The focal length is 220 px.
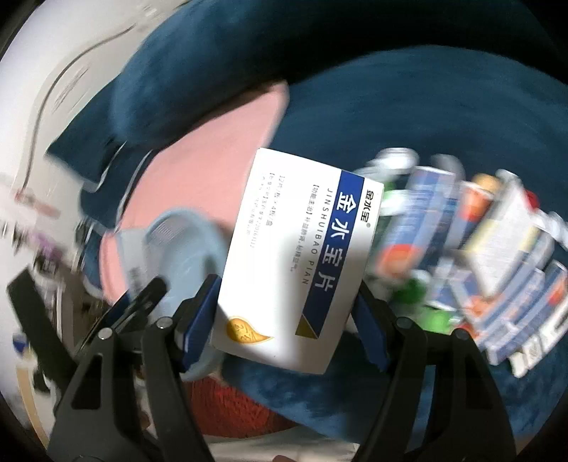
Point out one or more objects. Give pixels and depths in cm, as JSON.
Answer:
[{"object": "white medicine box", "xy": [298, 259], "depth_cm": 9.9}]

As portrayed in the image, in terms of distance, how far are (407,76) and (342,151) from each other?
195 millimetres

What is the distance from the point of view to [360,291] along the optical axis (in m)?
0.098

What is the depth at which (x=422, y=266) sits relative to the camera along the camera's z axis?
0.172 meters

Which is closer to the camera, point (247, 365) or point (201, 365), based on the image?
point (201, 365)

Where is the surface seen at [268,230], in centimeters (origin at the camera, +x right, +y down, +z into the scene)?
(-0.6, 0.1, 10.0)

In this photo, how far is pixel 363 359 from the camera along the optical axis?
0.196 metres

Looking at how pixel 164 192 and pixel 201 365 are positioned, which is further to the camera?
pixel 164 192

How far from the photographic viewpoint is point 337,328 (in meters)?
0.097

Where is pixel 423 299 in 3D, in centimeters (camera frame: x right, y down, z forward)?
(13.4, 6.8, 16.8)

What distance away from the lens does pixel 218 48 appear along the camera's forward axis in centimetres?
30.0

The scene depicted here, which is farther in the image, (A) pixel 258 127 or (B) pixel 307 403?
(A) pixel 258 127

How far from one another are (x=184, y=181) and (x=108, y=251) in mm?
381

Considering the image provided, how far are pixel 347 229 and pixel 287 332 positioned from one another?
5.7 cm

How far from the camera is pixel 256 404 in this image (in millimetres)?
681

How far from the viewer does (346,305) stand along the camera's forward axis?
0.320 ft

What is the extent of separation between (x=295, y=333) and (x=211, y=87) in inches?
19.68

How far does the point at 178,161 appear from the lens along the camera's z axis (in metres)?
0.458
